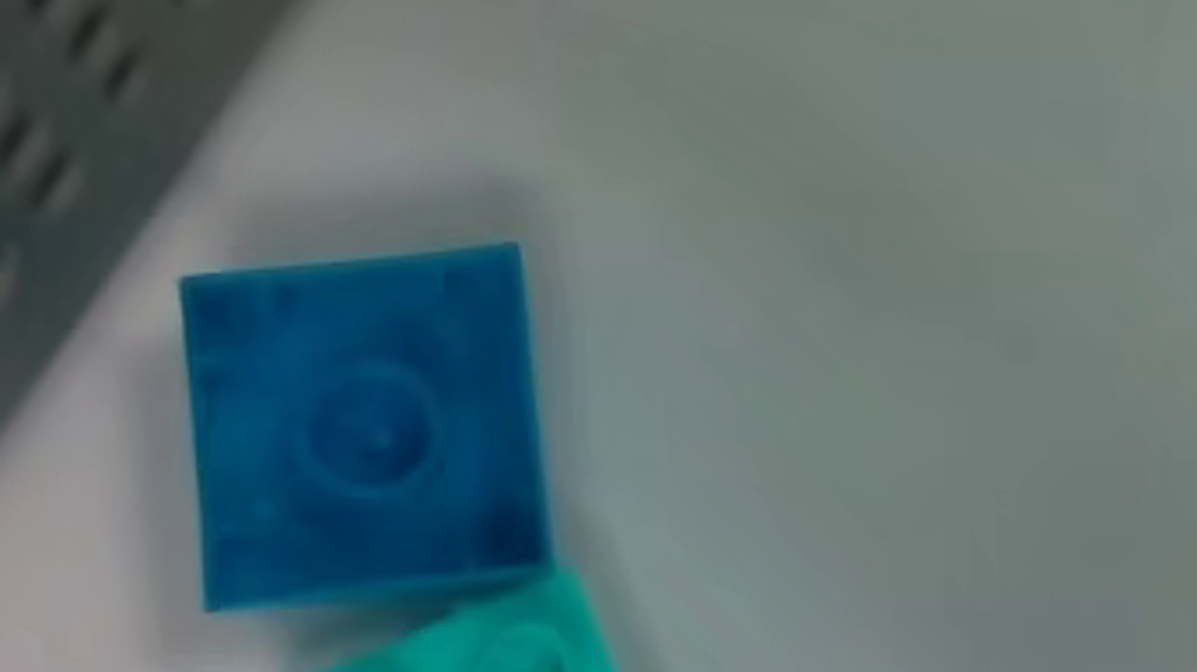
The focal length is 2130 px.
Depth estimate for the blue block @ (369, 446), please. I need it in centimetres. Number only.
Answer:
20.2
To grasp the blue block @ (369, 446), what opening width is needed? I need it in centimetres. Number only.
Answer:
3.1
